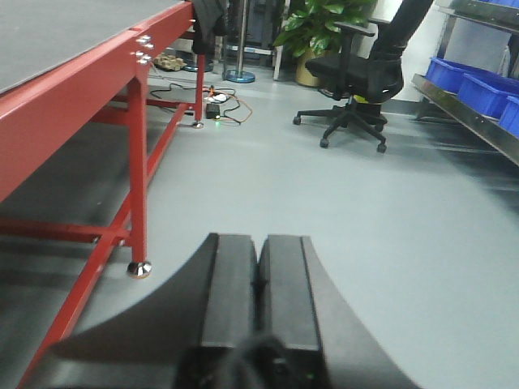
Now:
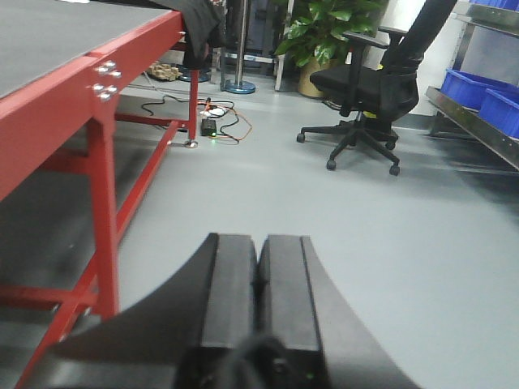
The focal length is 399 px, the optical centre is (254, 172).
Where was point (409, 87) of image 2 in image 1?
[394, 73]
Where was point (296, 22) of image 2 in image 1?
[293, 15]
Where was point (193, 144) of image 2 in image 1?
[199, 125]
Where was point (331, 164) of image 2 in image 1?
[324, 142]
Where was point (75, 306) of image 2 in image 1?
[113, 238]
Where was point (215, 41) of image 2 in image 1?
[220, 29]
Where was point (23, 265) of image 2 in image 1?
[61, 216]
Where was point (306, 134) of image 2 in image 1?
[302, 117]
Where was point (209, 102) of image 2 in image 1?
[213, 89]
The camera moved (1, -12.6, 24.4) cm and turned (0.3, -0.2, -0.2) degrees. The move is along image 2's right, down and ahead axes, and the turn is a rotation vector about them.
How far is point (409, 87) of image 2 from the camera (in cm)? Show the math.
Match in image 1: (394, 73)
Lens distortion: small
With the camera's turn undone = (394, 73) rotated by (-0.3, 0.2, 0.2) degrees = (396, 76)
Disparity in x = 396 - 409 = -13 px
Pixels from centre = 396 - 254 = 142 px
Depth = (focal length × move right - pixels from centre × move ahead) / disparity = (399 × 1 - 142 × 24.4) / (-13) = (399 - 3464.8) / (-13) = -3065.8 / (-13) = 235.8 cm
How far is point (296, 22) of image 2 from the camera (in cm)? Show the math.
Match in image 1: (293, 15)
Lens distortion: small
With the camera's turn undone = (293, 15) rotated by (-0.3, 0.2, 0.2) degrees = (295, 17)
Disparity in y = 17 - 22 = -5 px, too small to triangulate
Estimated depth ≈ 318.0 cm
